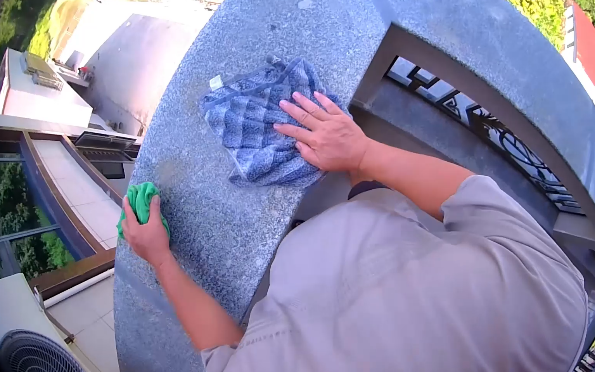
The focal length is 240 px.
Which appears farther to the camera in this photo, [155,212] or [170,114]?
[170,114]

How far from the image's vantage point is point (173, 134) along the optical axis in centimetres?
48.1

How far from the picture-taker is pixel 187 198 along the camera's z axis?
485mm

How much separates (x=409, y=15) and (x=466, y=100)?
2.658 feet

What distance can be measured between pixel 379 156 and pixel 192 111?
0.40 metres

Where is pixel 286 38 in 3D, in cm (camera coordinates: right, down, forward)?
(-3.0, -31.6, 44.4)

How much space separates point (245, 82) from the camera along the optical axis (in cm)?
45.0

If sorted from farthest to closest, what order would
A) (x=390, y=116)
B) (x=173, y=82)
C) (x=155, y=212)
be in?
(x=390, y=116) > (x=173, y=82) > (x=155, y=212)

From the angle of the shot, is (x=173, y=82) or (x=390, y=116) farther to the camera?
(x=390, y=116)

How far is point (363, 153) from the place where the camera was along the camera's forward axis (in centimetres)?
40.1

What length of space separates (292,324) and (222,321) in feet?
0.84

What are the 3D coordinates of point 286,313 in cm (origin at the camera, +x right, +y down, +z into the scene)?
(-1.6, 15.0, 25.5)

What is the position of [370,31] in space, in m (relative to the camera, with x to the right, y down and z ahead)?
(0.152, -0.340, 0.426)

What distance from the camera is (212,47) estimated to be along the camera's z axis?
18.12 inches

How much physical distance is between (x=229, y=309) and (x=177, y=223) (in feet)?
0.76

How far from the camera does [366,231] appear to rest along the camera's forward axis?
0.30m

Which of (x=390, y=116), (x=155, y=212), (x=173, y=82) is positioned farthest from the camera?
(x=390, y=116)

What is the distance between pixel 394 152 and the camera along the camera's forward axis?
1.256ft

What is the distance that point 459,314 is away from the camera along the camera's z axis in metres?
0.12

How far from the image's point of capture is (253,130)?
45.2 centimetres

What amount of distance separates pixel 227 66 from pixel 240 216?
1.064 ft

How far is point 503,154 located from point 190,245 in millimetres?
1603
